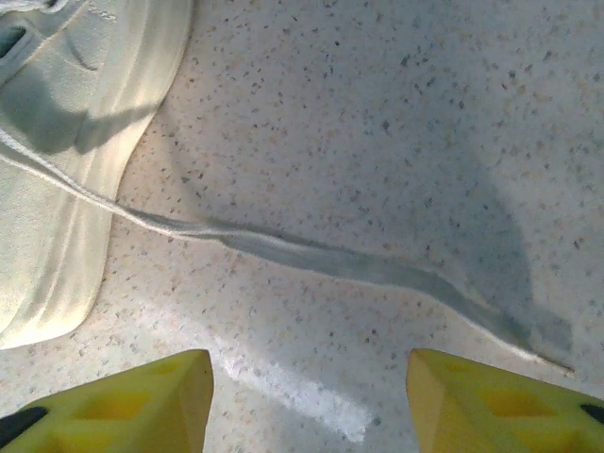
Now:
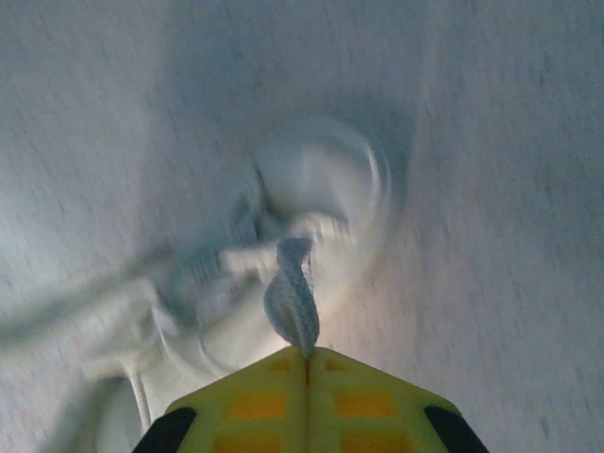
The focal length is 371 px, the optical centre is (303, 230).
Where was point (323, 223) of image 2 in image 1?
out of view
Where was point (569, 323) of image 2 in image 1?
[380, 16]
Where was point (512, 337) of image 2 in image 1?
[333, 53]
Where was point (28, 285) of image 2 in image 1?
out of view
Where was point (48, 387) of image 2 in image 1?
out of view
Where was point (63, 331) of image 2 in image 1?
out of view
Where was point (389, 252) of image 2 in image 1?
[201, 23]
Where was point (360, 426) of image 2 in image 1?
on the gripper
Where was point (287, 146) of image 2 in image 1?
out of view
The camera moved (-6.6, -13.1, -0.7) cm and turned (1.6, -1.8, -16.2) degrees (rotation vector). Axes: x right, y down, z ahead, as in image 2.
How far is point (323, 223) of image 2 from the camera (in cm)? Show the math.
Match in image 1: out of view, so can't triangulate
Depth by eye ≈ 17.1 cm
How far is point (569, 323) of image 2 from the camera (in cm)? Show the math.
Match in image 1: (380, 16)
Lens distortion: small
Without the rotation = (380, 16) rotated by (-1.6, 1.8, 16.2) degrees = (446, 59)
Disparity in y = 59 - 323 = -264 px
Pixels from centre = 59 - 230 = -171 px
Depth = (focal length · move down - pixels from centre · move ahead) / disparity = (371 · (-13.1) - (-171) · (-0.7)) / (-264) = (-4860.1 - 119.7) / (-264) = -4979.8 / (-264) = 18.9 cm
